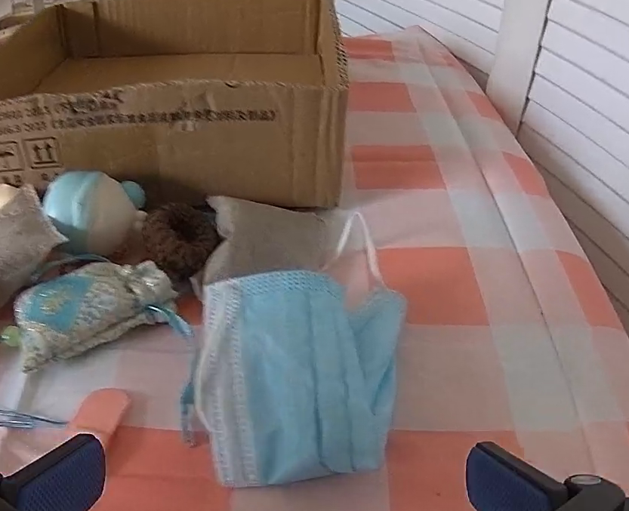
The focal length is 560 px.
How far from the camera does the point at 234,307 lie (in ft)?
0.702

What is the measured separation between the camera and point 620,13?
0.341 meters

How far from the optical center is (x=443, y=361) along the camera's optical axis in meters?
0.237

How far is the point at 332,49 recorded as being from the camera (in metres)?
0.359

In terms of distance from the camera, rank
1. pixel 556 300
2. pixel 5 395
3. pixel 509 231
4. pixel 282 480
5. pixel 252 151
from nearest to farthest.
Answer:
pixel 282 480 < pixel 5 395 < pixel 556 300 < pixel 252 151 < pixel 509 231

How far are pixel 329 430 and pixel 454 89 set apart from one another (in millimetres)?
374

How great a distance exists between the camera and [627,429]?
210mm

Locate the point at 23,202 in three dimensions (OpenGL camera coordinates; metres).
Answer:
(-0.149, 0.030, -0.262)

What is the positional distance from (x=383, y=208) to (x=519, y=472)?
231 mm

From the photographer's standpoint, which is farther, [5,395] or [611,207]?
[611,207]

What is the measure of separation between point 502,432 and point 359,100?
1.000 feet

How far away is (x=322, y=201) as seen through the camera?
313mm

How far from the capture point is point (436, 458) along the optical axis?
0.655 ft

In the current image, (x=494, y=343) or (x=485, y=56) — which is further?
(x=485, y=56)

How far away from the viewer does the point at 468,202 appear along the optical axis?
0.331m

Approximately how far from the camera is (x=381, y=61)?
0.510 m

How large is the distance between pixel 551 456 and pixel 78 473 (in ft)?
0.580

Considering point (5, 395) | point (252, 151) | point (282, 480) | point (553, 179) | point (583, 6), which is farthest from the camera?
point (553, 179)

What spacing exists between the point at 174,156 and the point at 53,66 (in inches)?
10.41

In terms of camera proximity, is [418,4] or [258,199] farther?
[418,4]

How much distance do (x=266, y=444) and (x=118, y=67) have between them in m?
0.396

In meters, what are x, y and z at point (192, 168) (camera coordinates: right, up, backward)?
(-0.065, 0.047, -0.295)

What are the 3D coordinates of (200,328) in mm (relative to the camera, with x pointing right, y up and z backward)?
(-51, -33, -249)
